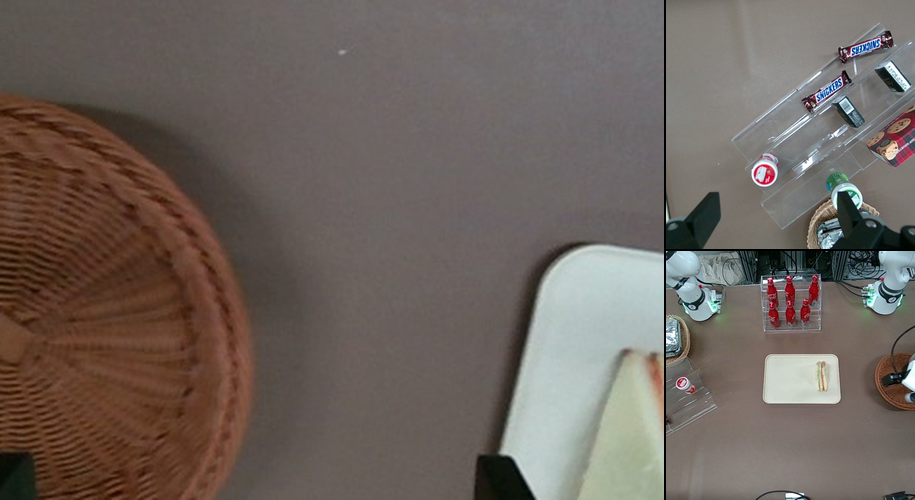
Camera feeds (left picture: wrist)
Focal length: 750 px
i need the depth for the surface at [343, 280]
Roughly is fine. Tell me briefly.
I'd say 46 centimeters.
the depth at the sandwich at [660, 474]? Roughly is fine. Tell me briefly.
Estimated at 44 centimeters.
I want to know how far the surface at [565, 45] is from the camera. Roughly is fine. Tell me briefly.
The surface at [565, 45] sits about 42 centimeters away.
